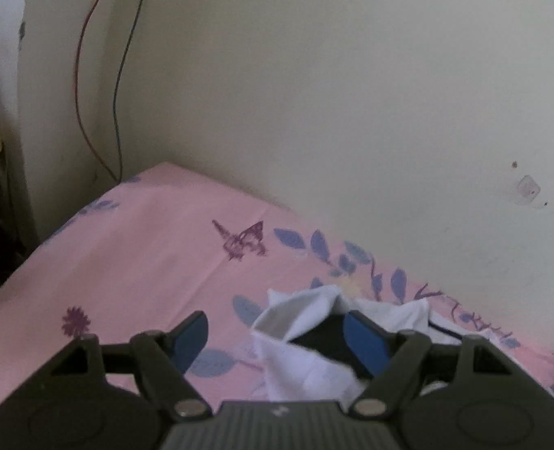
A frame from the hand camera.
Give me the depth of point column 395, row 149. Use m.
0.316 m
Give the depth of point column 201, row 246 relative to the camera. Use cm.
30.0 cm
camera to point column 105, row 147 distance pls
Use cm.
40.4 cm
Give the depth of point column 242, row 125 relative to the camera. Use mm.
352 mm
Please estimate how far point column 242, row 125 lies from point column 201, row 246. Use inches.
6.1 in
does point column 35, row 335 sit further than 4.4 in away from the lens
Yes
